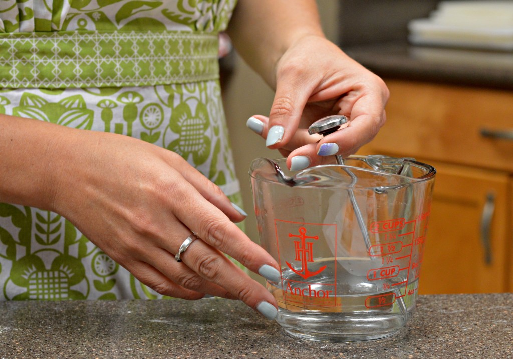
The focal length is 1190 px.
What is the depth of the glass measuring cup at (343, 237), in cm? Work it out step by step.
Opposite edges: (349, 156), (349, 342)
Real size ~ 12.1 cm
Size in pixels = 342 - 156 = 186 px
Depth = focal length * real size / size in pixels = 1190 * 12.1 / 186 = 77.4 cm
